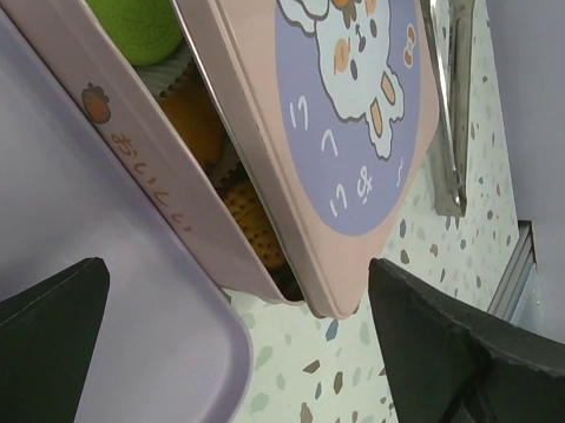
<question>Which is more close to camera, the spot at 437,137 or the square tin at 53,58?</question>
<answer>the square tin at 53,58</answer>
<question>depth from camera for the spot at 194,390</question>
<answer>~23.6 cm</answer>
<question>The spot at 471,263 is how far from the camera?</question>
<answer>~53.6 cm</answer>
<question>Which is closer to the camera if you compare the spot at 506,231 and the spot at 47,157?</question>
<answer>the spot at 47,157</answer>
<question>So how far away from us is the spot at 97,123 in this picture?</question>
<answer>~17.1 cm</answer>
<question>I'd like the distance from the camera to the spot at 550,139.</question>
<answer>~61.8 cm</answer>
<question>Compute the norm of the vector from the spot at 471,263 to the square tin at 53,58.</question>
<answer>~49.5 cm</answer>
